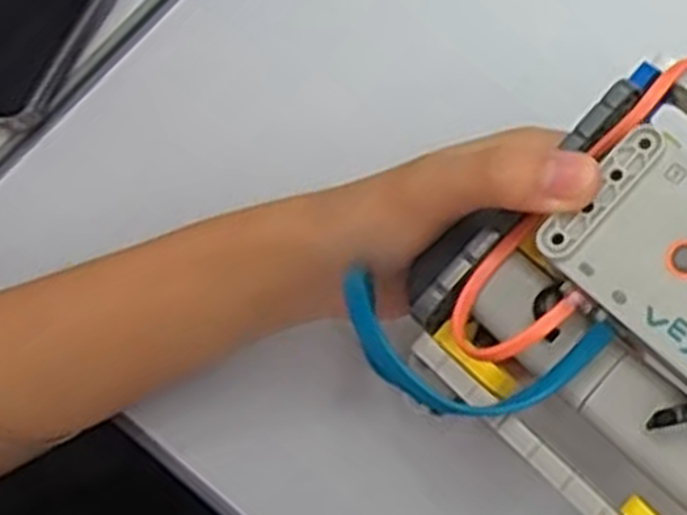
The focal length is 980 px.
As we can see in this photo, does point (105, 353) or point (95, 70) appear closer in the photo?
point (105, 353)

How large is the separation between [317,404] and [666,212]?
0.191m

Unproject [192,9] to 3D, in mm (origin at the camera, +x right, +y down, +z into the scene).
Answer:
(-66, -113, 468)

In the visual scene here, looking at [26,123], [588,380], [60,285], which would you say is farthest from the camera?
[26,123]

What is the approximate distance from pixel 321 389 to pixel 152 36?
18.0 cm

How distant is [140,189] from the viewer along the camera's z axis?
490 mm

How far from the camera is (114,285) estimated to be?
1.223 ft

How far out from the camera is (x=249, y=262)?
0.355m

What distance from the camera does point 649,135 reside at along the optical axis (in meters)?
0.273

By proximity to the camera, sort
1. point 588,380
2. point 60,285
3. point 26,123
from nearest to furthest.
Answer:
point 588,380 < point 60,285 < point 26,123

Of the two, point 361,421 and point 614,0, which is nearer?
point 361,421

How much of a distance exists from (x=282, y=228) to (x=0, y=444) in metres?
0.144

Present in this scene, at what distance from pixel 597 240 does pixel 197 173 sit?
267 mm

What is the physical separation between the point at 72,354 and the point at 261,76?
0.167 metres

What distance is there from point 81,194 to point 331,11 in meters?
0.141

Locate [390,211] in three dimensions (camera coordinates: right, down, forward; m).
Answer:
(0.015, -0.014, 0.309)

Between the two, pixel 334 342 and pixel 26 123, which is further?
pixel 26 123

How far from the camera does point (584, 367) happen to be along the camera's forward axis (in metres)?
0.275

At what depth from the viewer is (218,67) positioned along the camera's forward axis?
480 millimetres

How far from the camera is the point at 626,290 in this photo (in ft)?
0.863

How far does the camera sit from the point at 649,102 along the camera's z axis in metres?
0.299

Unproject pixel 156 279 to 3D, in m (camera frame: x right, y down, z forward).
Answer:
(-0.062, 0.007, 0.369)

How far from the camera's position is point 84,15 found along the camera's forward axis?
459mm
